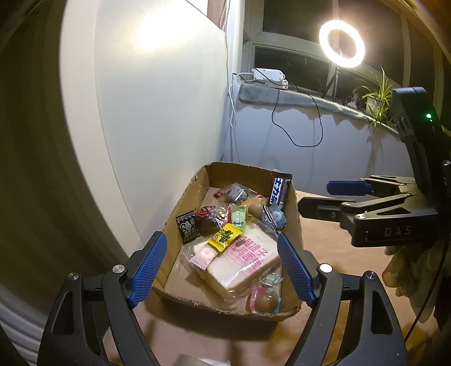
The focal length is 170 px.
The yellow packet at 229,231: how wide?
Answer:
2.3 centimetres
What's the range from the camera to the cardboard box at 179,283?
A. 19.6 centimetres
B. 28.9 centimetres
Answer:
A. 19.6 centimetres
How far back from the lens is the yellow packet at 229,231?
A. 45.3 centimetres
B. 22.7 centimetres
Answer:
B. 22.7 centimetres
